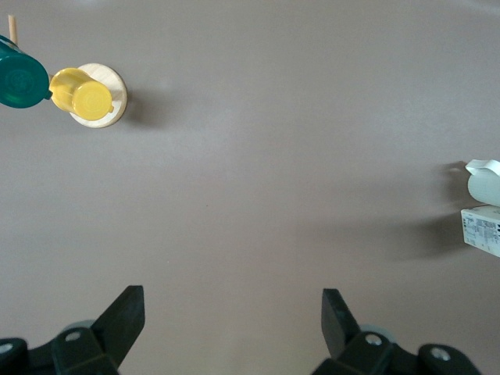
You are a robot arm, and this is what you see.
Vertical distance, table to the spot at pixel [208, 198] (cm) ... 0.0
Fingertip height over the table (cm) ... 48.1
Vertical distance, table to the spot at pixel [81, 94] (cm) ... 16.1
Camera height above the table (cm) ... 63.5
